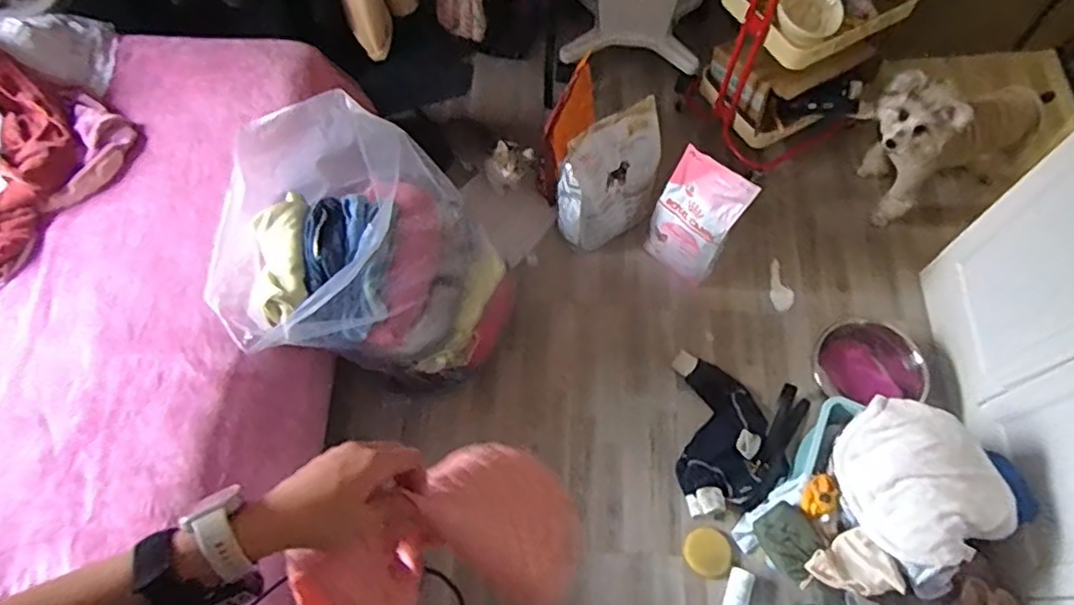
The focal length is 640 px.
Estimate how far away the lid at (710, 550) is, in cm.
139.2
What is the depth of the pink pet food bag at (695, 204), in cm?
158.8
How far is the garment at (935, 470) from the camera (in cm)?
117.4
